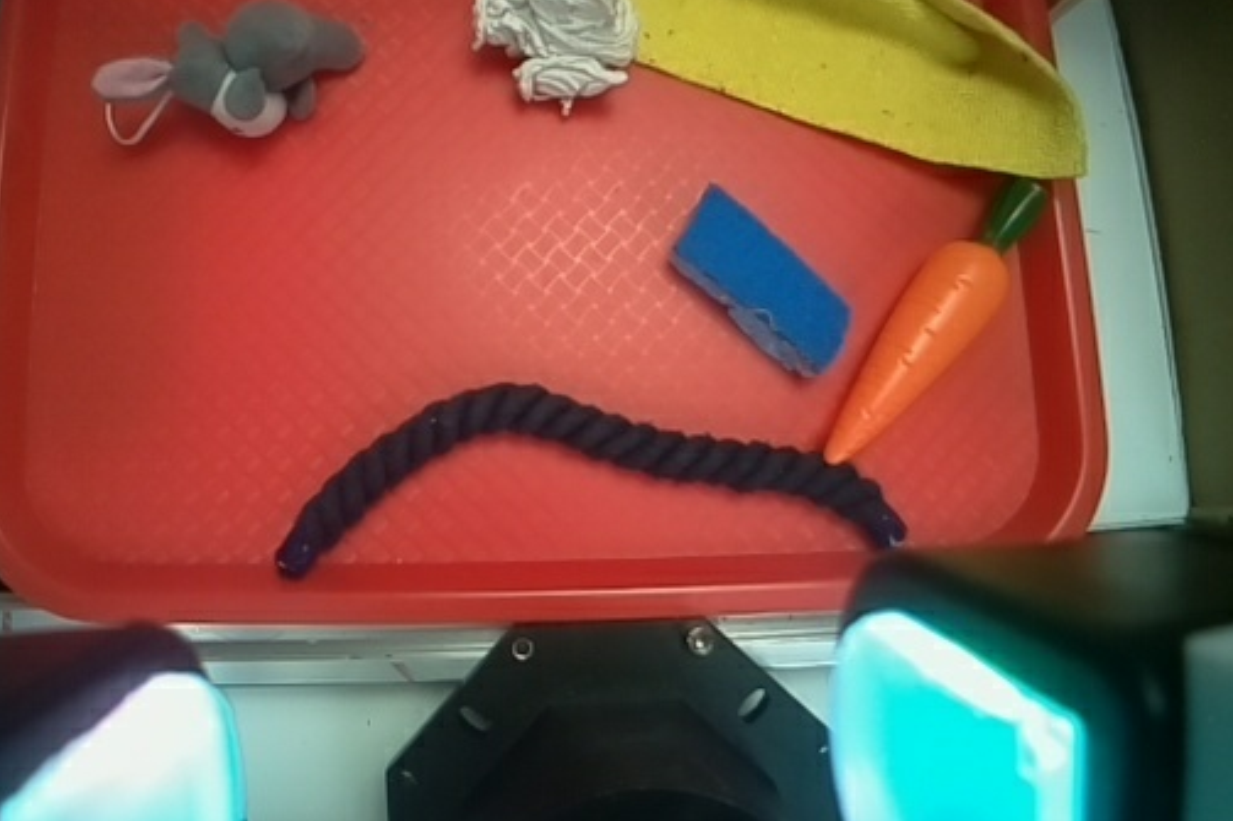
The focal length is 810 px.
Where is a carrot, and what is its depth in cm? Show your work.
Pixel: (925, 346)
Edge pixels: (823, 443), (1046, 195)
Apparent size = sqrt((1046 - 823)^2 + (443 - 195)^2) = 334 px
Actual size ≈ 12.2 cm
Depth = focal length * actual size / apparent size = 810 * 12.2 / 334 = 29.6 cm
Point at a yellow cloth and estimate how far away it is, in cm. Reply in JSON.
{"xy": [851, 18], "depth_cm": 30.5}
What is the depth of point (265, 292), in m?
0.295
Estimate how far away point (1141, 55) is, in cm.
31.3
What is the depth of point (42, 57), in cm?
30.1
